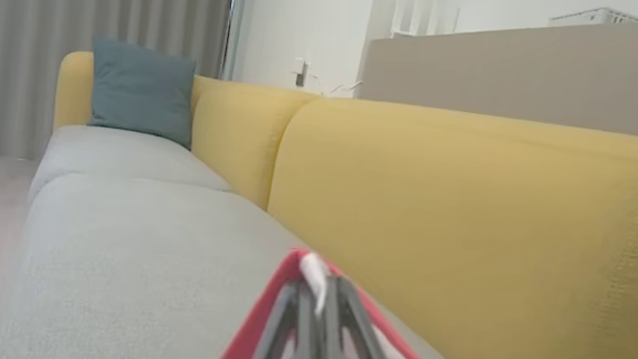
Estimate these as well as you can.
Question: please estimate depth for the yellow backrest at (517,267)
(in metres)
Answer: Somewhere near 0.696 metres.

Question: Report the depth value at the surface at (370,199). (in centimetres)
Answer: 106.9 centimetres.

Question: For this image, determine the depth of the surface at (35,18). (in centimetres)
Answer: Roughly 322.9 centimetres.

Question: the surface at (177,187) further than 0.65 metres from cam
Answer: Yes.

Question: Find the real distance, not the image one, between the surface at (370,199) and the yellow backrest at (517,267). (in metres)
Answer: Straight line: 0.411 metres.

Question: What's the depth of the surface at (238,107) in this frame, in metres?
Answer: Maybe 1.992 metres.

